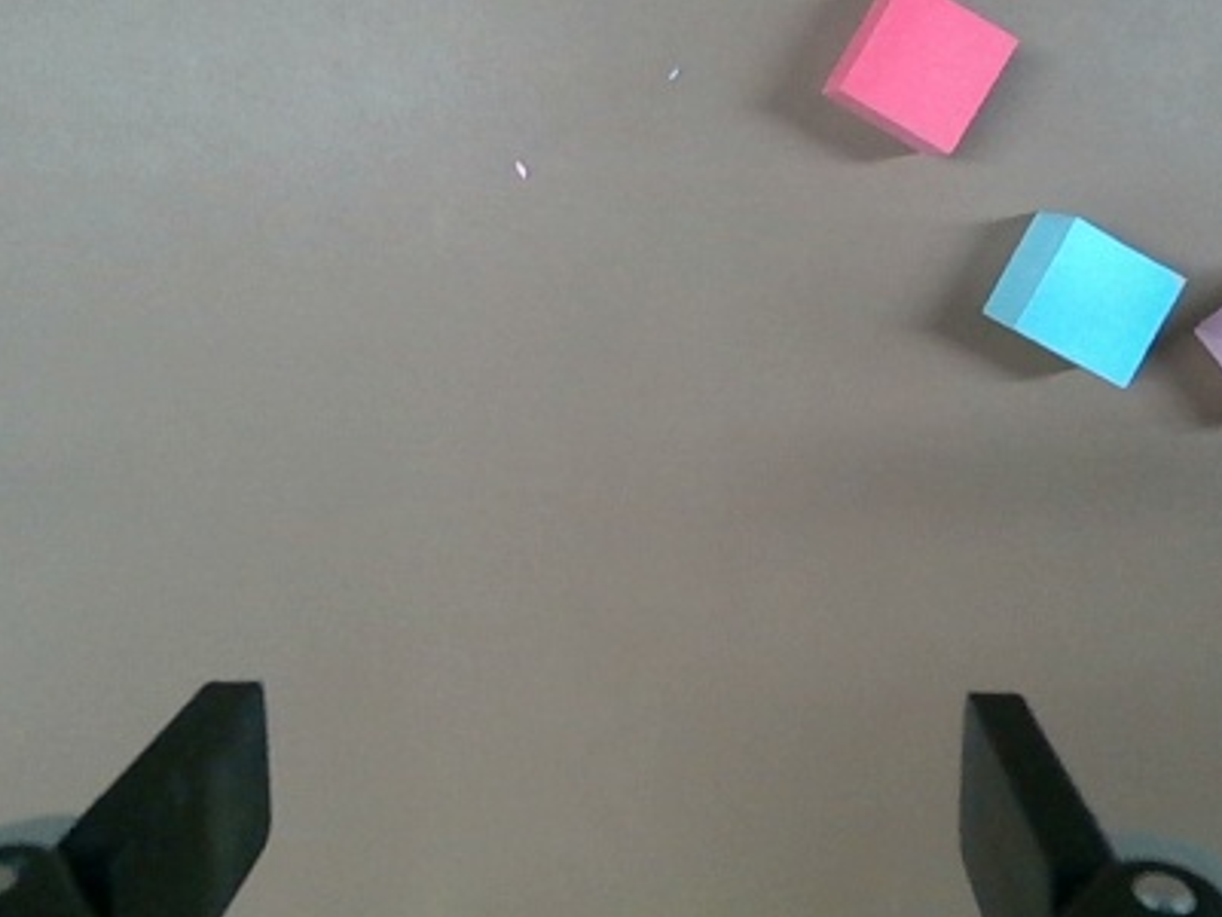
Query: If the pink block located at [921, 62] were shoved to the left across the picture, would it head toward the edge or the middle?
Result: the middle
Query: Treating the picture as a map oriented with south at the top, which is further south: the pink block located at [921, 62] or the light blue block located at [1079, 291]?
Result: the pink block
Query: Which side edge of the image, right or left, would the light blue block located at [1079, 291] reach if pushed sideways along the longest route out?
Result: left
